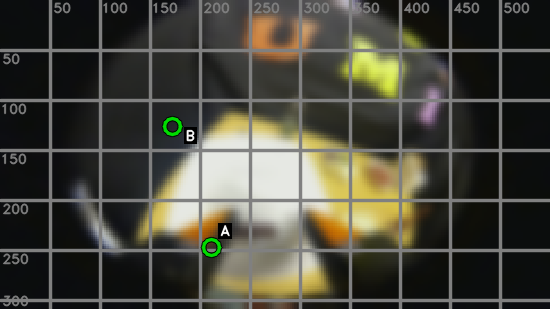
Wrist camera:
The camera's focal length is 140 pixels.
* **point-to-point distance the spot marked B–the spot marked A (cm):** 68
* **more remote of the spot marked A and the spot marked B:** spot marked B
